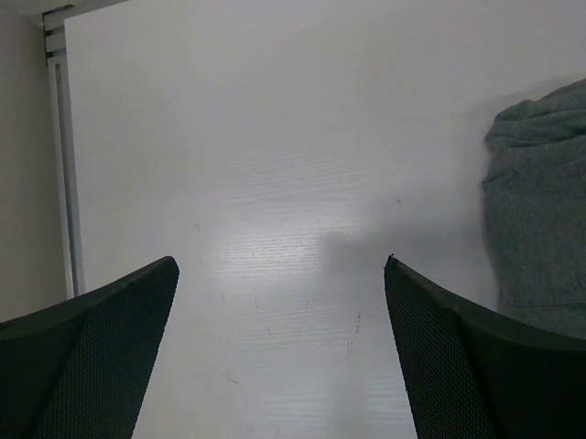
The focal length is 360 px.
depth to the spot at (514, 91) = 33.0 cm
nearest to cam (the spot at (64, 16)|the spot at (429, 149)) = the spot at (429, 149)
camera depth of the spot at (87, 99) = 43.6 cm
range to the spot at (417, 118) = 34.9 cm
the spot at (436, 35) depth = 34.7 cm
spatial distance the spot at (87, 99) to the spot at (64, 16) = 11.5 cm
